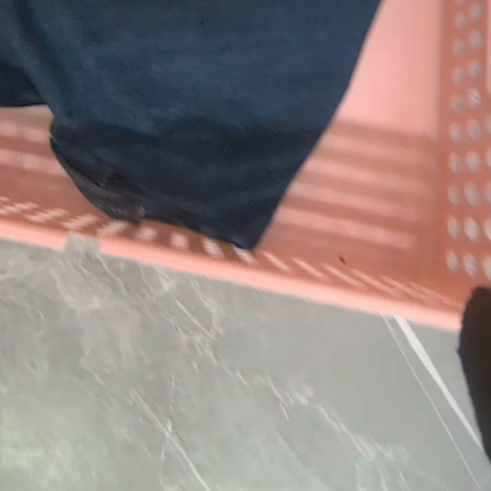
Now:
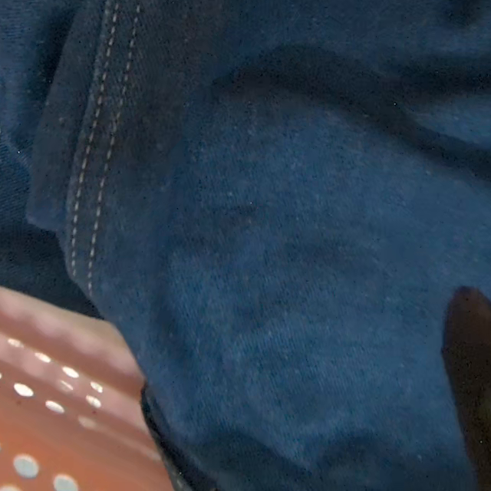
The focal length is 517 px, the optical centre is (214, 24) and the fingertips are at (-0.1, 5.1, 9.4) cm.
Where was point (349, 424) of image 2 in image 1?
[186, 112]
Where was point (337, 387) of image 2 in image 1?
[172, 87]
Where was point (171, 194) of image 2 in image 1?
out of view
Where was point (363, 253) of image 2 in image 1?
out of view
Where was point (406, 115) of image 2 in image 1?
out of view
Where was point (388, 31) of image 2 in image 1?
out of view
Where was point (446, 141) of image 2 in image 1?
out of view
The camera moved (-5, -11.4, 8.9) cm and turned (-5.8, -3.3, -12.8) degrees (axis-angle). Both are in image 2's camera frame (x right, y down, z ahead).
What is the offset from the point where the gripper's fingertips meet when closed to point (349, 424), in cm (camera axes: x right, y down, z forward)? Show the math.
In image 1: (186, 112)
Lens distortion: small
Without the rotation = (186, 112) rotated by (5.8, 3.3, 12.8) degrees = (203, 54)
Parallax in y = 54 - 424 = -370 px
Pixels from centre = 54 - 24 = 30 px
Depth = (focal length · move down - pixels from centre · move ahead) / parallax = (517 · (-11.4) - 30 · 8.9) / (-370) = (-5893.8 - 267) / (-370) = -6160.8 / (-370) = 16.7 cm
Right of the camera ≈ 4.4 cm
Down from the camera ≈ 12.2 cm
Offset = (right, down, depth) - fingertips = (4.4, 12.2, 16.7) - (-0.1, 5.1, 9.4) = (4.5, 7.1, 7.3) cm
Is that point where the fingertips would close? no
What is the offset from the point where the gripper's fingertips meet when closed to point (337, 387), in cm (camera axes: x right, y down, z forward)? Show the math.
In image 1: (172, 87)
Lens distortion: small
Without the rotation = (172, 87) rotated by (5.8, 3.3, 12.8) degrees = (195, 27)
Parallax in y = 27 - 387 = -360 px
Pixels from centre = 27 - 24 = 3 px
Depth = (focal length · move down - pixels from centre · move ahead) / parallax = (517 · (-11.4) - 3 · 8.9) / (-360) = (-5893.8 - 26.7) / (-360) = -5920.5 / (-360) = 16.4 cm
Right of the camera ≈ 3.9 cm
Down from the camera ≈ 10.8 cm
Offset = (right, down, depth) - fingertips = (3.9, 10.8, 16.4) - (-0.1, 5.1, 9.4) = (4.0, 5.7, 7.0) cm
Is that point where the fingertips would close? no
